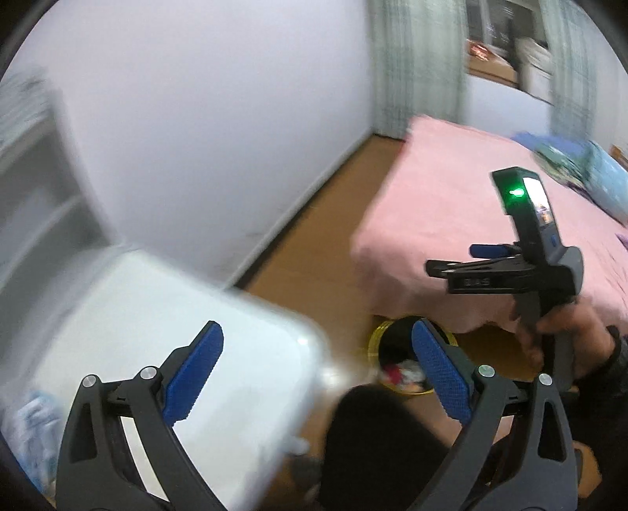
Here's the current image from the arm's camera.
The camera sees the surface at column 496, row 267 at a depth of 17.7cm.
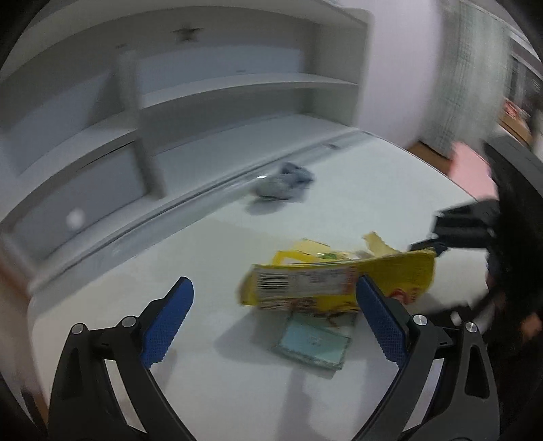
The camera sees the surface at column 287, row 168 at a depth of 26.9cm.
